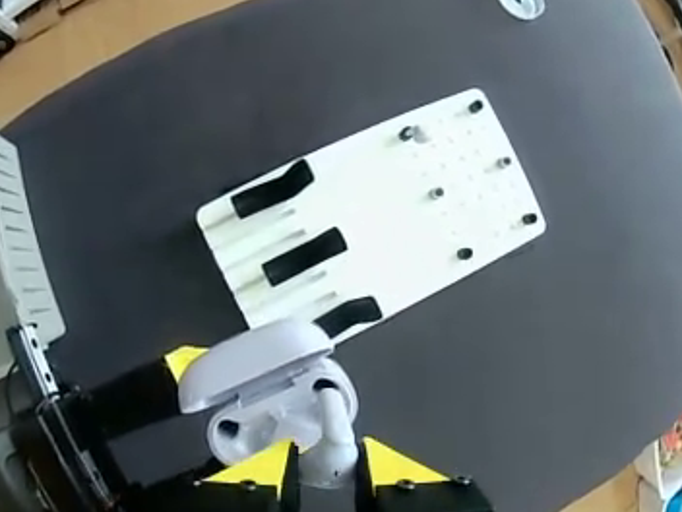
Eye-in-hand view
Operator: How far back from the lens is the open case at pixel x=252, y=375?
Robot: Roughly 4.4 inches.
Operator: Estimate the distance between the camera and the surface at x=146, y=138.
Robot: Roughly 13.5 inches.
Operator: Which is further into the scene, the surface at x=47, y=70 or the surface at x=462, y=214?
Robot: The surface at x=47, y=70.
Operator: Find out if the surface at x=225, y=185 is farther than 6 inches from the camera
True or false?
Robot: True.
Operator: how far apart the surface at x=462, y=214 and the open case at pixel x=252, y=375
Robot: Roughly 11.7 inches.
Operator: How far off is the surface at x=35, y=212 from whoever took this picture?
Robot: Roughly 12.9 inches.
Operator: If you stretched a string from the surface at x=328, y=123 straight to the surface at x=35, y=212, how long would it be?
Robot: Roughly 12.0 inches.
